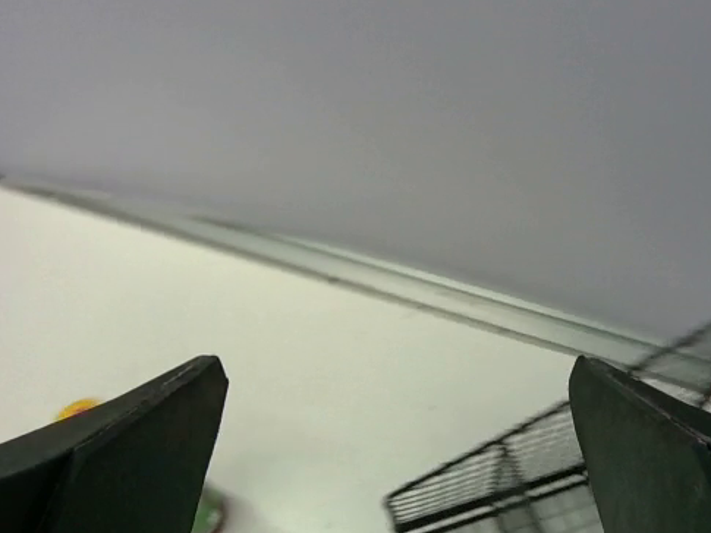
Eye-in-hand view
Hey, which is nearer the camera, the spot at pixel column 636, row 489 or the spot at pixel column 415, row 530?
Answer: the spot at pixel column 636, row 489
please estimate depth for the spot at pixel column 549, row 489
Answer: 44.2 centimetres
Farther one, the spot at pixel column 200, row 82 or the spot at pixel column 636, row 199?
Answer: the spot at pixel column 200, row 82
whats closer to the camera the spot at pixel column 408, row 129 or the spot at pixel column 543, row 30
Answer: the spot at pixel column 543, row 30
